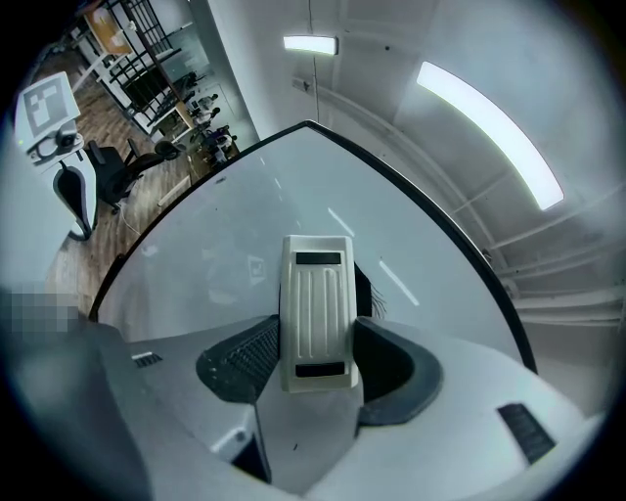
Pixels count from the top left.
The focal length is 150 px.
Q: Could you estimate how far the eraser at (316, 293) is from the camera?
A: about 9.6cm
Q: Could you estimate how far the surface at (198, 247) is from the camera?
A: about 16.1cm
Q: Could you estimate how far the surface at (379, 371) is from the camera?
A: about 6.3cm
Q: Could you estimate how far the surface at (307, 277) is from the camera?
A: about 9.8cm
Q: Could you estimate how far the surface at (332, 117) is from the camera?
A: about 260.4cm
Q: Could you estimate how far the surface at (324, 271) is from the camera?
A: about 9.9cm
